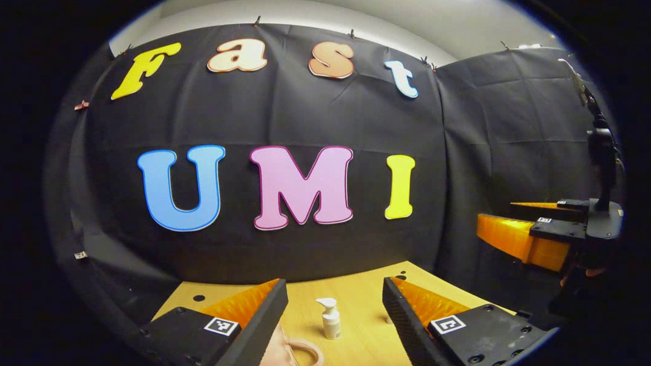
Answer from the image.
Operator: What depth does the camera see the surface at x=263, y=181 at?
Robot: ~665 millimetres
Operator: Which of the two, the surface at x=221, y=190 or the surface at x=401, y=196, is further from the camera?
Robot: the surface at x=401, y=196
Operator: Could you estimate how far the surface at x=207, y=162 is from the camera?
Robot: ~591 millimetres
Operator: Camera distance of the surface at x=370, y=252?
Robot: ~822 millimetres
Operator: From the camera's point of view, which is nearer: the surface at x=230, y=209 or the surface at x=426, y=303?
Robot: the surface at x=426, y=303
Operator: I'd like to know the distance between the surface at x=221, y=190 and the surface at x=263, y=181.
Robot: ~157 millimetres
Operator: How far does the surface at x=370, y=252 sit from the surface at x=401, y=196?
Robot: ~323 millimetres
